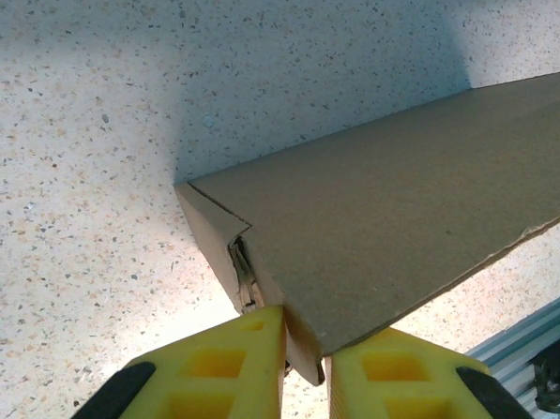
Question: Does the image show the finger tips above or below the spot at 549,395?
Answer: above

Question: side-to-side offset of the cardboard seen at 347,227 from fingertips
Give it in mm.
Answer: 13 right

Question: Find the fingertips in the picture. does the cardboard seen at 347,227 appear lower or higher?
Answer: higher

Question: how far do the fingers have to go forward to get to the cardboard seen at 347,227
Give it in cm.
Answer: 2.8

